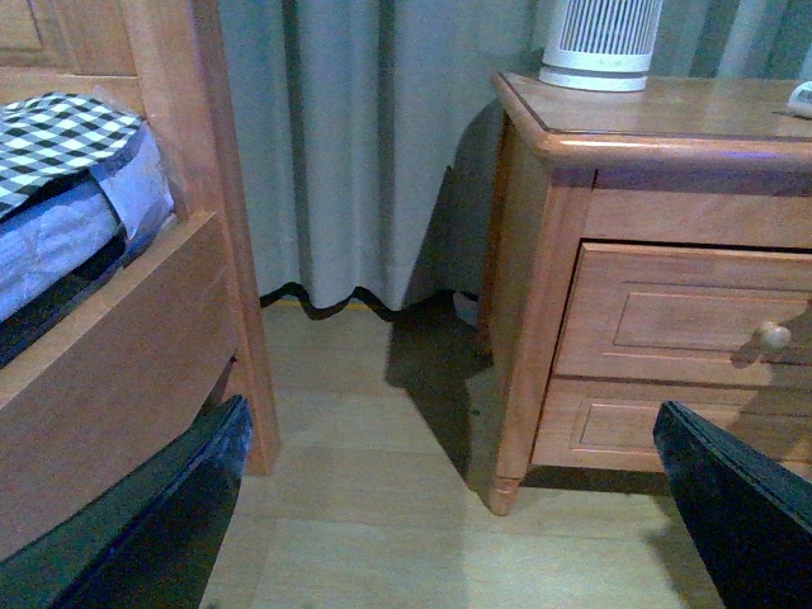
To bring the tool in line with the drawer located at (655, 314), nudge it right.
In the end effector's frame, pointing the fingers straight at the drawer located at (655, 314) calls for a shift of 225 mm to the right and 168 mm down.
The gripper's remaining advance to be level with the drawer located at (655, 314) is 329 mm.
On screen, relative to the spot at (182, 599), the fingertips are higher.
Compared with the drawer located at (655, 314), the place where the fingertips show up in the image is lower.
